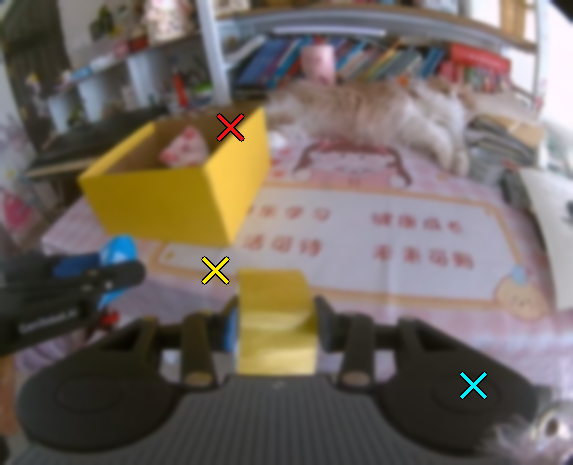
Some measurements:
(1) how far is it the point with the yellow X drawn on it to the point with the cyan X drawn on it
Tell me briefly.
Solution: Close to 290 millimetres.
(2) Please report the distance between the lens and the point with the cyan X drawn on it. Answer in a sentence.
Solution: I'd estimate 44 millimetres.
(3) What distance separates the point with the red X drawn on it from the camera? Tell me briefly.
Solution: About 426 millimetres from the camera.
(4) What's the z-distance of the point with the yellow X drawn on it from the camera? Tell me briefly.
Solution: Close to 308 millimetres.
